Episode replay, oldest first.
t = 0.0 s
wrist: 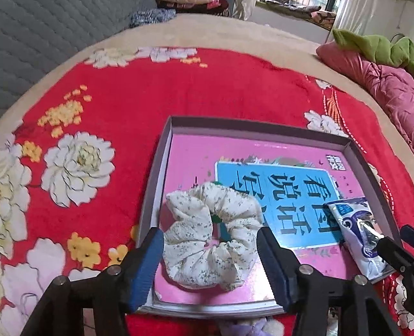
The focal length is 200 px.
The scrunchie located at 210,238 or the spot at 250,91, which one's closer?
The scrunchie located at 210,238, by the look of it.
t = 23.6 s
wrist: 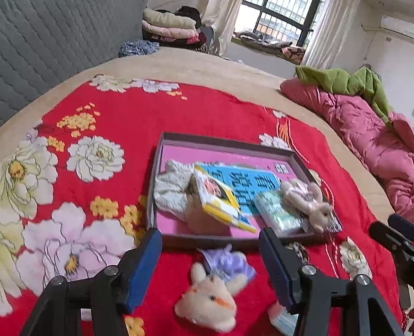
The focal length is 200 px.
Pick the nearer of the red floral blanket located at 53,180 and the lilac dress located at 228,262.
the lilac dress
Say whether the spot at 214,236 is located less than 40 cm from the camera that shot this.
yes
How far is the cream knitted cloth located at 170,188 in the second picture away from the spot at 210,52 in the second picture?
~246 cm
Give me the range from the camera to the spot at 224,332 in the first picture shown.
11 cm.
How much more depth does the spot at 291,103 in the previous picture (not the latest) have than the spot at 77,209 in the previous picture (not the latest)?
19 cm behind.
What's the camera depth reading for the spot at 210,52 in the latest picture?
Its depth is about 221 cm.
